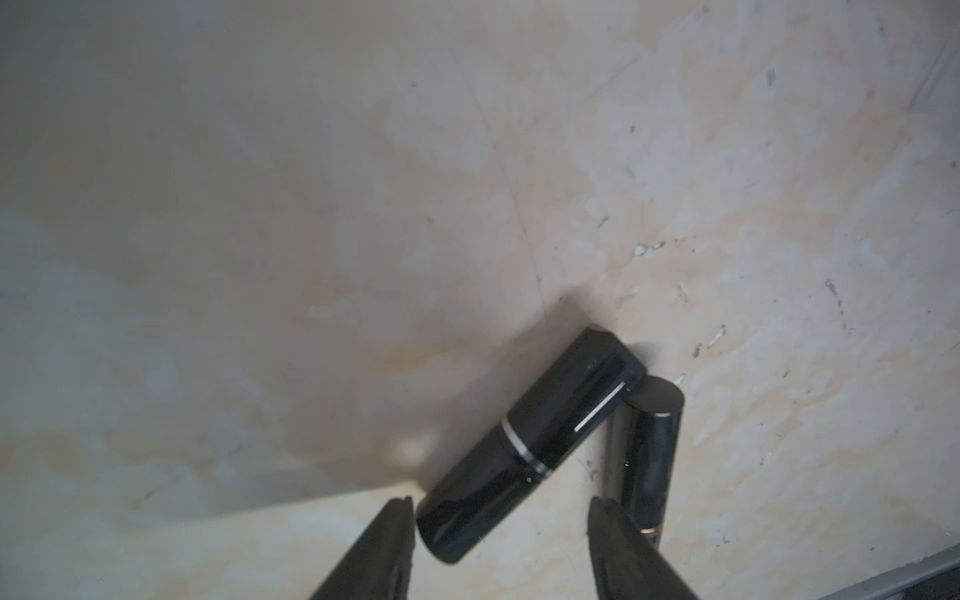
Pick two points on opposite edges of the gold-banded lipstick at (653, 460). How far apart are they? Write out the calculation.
True size ≈ 1.5 cm
Edges: (624, 455), (673, 464)
Size in pixels = √((673 - 624)² + (464 - 455)²) = 50 px
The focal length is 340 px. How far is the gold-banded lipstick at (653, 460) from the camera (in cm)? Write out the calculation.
Depth = focal length × true size / size in pixels = 340 × 1.5 / 50 = 10.2 cm
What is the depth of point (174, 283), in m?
0.07
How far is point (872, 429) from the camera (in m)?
0.17
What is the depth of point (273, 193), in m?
0.07
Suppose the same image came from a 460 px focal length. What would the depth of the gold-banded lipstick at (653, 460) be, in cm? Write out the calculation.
Depth = focal length × true size / size in pixels = 460 × 1.5 / 50 = 13.8 cm
